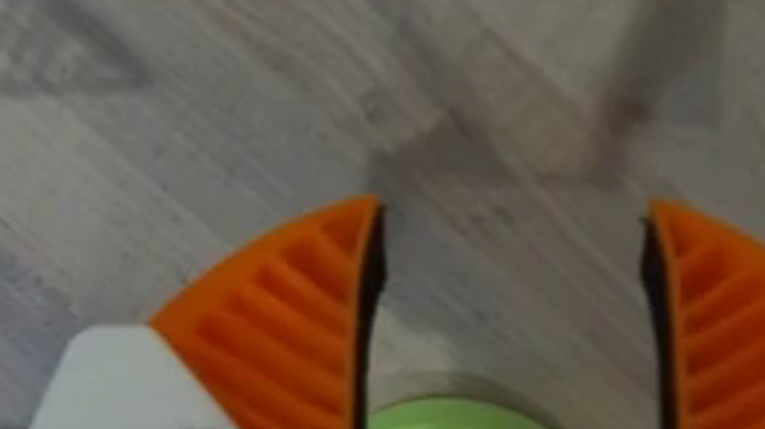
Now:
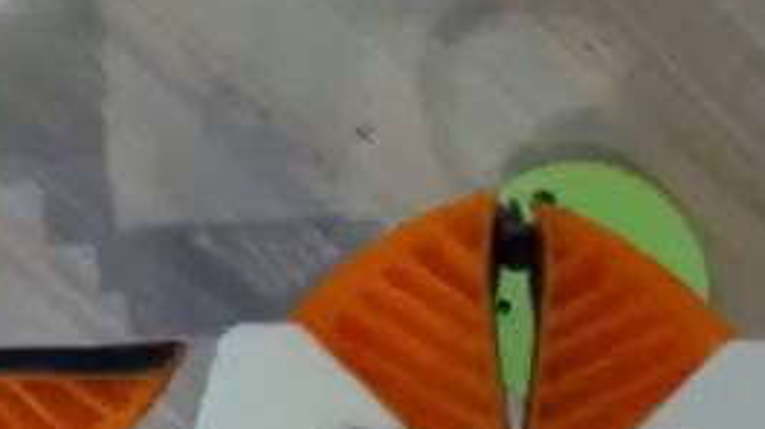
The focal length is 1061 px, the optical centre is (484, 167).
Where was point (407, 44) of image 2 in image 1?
[235, 213]
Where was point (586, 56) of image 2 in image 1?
[475, 234]
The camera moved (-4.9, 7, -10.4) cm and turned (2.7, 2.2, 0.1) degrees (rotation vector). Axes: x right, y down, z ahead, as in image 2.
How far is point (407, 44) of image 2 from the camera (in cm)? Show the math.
Match in image 1: (235, 213)
Lens distortion: small
Corrected for the turn = (235, 213) rotated by (-2.7, -2.2, -0.1) degrees = (191, 264)
Parallax in y = 264 − 44 = 220 px
Pixels from centre = 264 − 167 = 97 px
Depth = (focal length × move down − pixels from centre × move ahead) ÷ parallax = (1061 × 7 − 97 × (-10.4)) ÷ 220 = (7427 − (-1008.8)) ÷ 220 = 8435.8 ÷ 220 = 38.3 cm
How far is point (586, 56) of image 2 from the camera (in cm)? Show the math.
Match in image 1: (475, 234)
Lens distortion: small
Corrected for the turn = (475, 234) rotated by (-2.7, -2.2, -0.1) degrees = (434, 285)
Parallax in y = 285 − 56 = 229 px
Pixels from centre = 285 − 167 = 118 px
Depth = (focal length × move down − pixels from centre × move ahead) ÷ parallax = (1061 × 7 − 118 × (-10.4)) ÷ 229 = (7427 − (-1227.2)) ÷ 229 = 8654.2 ÷ 229 = 37.8 cm
